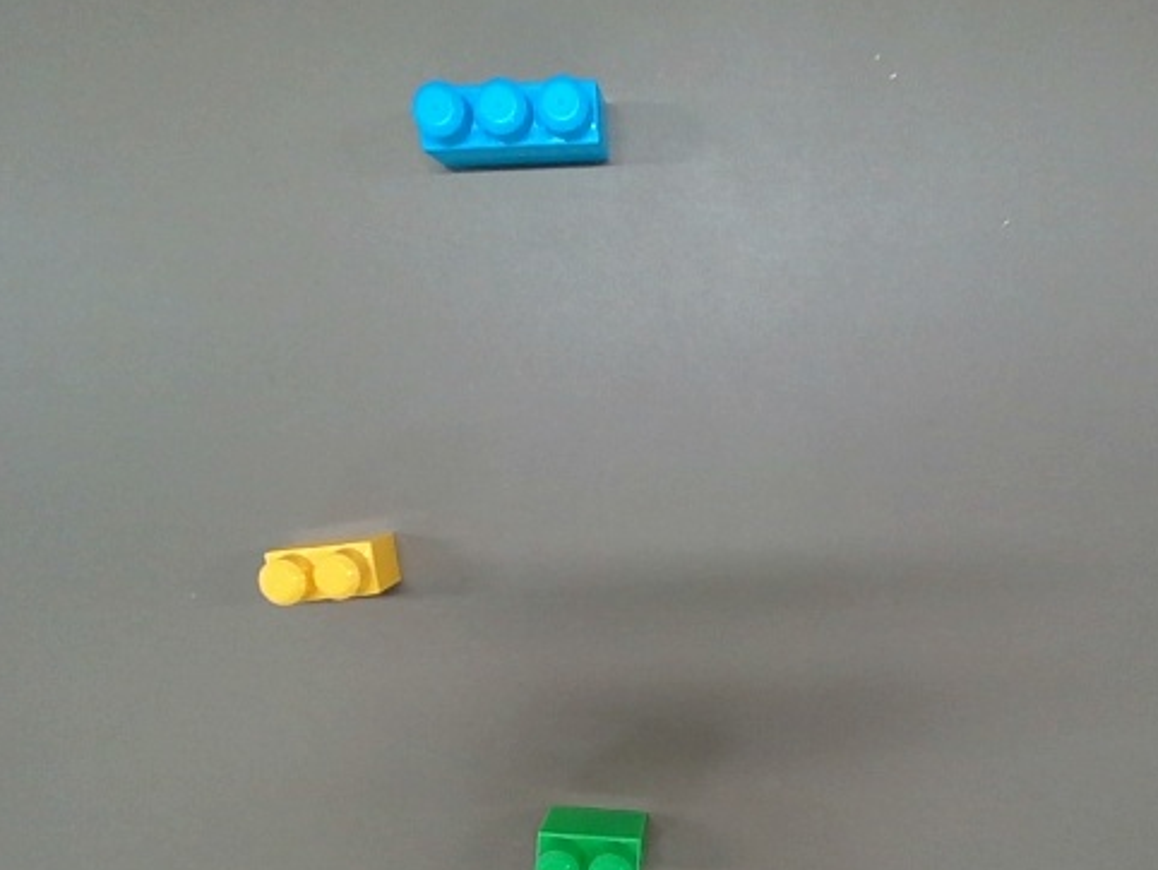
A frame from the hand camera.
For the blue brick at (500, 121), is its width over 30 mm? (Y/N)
Y.
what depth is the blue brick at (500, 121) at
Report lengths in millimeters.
475 mm.
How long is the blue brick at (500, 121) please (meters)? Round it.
0.09 m.
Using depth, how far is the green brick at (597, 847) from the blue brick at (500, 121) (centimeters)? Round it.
41 cm.
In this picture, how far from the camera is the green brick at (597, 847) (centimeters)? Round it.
56 cm.
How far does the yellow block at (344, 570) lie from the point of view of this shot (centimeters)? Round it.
52 cm.
